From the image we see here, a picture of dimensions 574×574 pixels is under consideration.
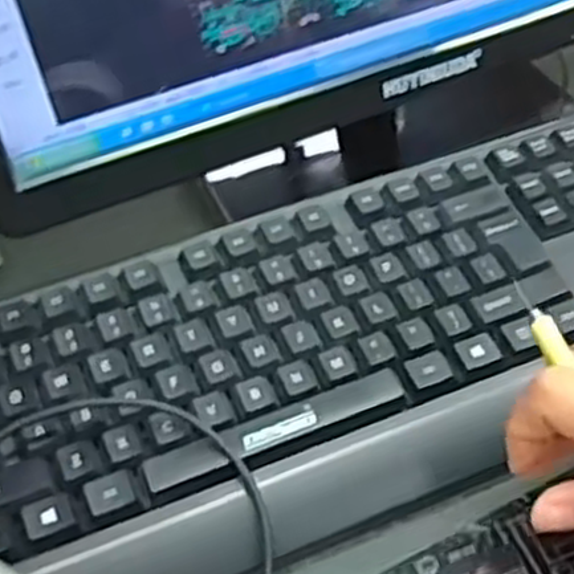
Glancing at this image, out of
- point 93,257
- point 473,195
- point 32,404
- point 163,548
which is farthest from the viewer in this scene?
point 93,257

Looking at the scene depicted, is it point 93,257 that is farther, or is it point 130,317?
point 93,257

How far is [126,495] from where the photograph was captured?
0.39 m

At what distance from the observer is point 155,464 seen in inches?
15.46

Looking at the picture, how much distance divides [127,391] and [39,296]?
6.6 centimetres

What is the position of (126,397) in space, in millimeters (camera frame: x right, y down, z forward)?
(-66, 46, 410)

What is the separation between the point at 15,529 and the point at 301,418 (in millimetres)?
118

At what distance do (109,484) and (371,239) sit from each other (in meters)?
0.17

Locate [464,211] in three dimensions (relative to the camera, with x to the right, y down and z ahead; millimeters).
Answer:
(86, -37, 467)

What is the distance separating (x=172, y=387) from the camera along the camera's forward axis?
412 millimetres

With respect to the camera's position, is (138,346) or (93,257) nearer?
(138,346)

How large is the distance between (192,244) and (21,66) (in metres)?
0.11

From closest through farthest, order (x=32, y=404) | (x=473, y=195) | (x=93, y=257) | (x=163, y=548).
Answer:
(x=163, y=548) < (x=32, y=404) < (x=473, y=195) < (x=93, y=257)

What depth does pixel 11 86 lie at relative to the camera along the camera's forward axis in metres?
0.41

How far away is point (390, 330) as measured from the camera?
0.43 meters

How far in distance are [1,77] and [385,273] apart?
0.595 feet

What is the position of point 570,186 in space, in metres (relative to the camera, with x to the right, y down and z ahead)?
(0.142, -0.051, 0.479)

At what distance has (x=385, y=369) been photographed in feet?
1.37

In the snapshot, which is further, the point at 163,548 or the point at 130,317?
the point at 130,317

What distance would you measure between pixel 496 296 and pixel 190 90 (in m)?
0.17

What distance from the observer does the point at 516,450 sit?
0.34 m

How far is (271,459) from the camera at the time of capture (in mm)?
393

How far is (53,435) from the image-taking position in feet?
1.32
